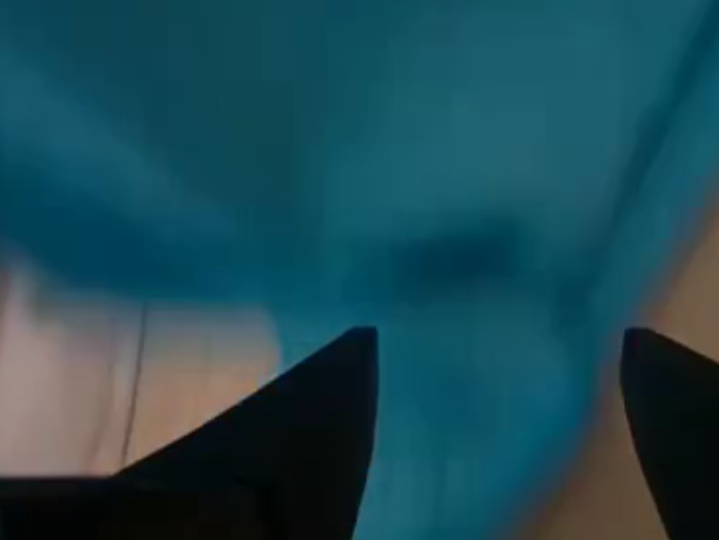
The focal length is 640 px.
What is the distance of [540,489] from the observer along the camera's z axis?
0.137m

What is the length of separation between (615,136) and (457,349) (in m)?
0.067

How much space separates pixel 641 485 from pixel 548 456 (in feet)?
0.071

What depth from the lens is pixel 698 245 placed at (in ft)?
0.426

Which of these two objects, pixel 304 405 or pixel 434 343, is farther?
pixel 434 343

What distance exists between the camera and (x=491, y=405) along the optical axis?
0.498ft

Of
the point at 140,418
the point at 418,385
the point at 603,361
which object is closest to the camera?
the point at 603,361

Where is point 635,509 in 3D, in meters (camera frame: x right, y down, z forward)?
(0.055, 0.048, 0.122)

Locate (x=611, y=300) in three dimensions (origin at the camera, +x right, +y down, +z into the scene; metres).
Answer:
(0.058, 0.007, 0.141)

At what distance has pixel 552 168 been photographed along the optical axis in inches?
6.30

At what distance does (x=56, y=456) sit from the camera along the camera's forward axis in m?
0.260

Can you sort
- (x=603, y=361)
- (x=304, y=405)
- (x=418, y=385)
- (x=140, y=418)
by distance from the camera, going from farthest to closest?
1. (x=140, y=418)
2. (x=418, y=385)
3. (x=603, y=361)
4. (x=304, y=405)

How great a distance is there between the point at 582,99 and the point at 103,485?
15.3 centimetres

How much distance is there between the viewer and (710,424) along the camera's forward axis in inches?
2.88

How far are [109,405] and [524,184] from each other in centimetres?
17.3

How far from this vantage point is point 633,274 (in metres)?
0.138

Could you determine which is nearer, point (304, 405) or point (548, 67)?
point (304, 405)

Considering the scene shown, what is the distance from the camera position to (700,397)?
7.6cm

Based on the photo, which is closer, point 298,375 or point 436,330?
point 298,375

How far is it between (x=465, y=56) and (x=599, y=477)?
4.88 inches

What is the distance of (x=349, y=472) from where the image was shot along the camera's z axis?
86 millimetres

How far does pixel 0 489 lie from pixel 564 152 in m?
0.147

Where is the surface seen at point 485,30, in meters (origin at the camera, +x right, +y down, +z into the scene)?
(0.038, -0.072, 0.185)
